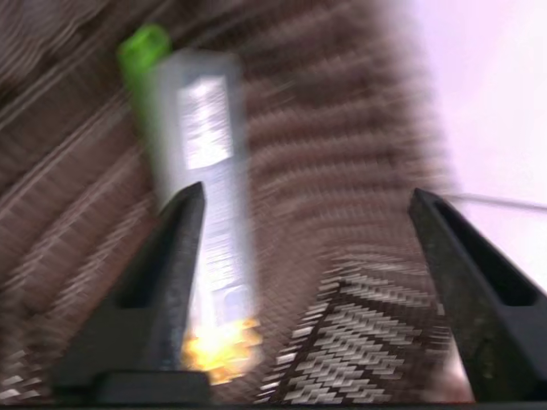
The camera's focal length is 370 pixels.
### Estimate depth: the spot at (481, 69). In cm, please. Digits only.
13.3

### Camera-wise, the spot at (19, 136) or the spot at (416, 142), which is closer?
spot at (19, 136)

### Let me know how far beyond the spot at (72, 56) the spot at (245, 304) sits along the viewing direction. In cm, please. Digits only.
3.6

